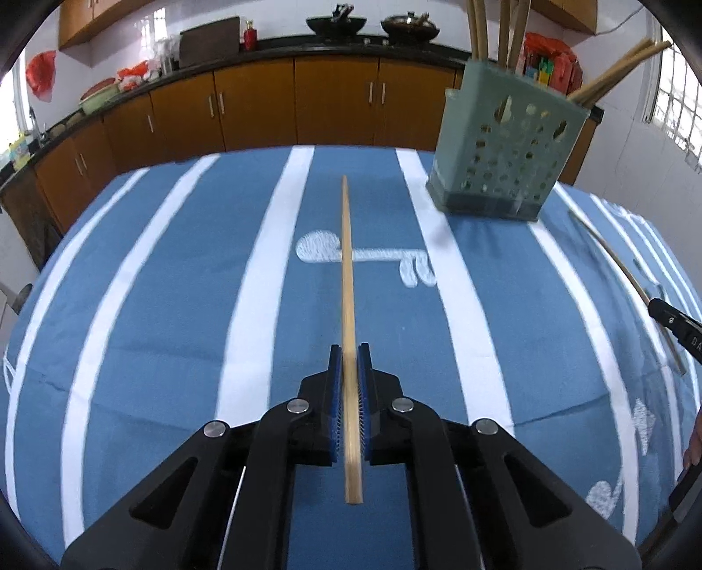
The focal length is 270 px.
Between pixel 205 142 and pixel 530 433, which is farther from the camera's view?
pixel 205 142

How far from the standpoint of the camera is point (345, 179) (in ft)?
0.853

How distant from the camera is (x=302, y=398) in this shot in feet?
0.271

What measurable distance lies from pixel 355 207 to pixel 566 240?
23.8 centimetres

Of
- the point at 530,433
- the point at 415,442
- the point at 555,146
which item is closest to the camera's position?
the point at 415,442

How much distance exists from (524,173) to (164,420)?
0.330 m

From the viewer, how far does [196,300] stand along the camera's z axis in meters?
0.161

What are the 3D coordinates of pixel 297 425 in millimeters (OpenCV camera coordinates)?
(-16, 42, 71)

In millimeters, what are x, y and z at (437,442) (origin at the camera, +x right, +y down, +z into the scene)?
(23, 43, 61)

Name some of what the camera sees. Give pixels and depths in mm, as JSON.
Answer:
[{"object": "holder", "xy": [512, 142], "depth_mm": 174}]

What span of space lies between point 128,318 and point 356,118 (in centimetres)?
129.2

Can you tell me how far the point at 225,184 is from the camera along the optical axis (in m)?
0.255

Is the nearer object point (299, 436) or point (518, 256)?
point (299, 436)

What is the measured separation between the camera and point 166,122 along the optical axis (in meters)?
0.951

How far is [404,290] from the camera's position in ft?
0.572

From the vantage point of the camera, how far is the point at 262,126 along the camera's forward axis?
1.099 m

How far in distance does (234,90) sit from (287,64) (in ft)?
0.878

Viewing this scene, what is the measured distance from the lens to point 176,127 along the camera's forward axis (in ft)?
3.256
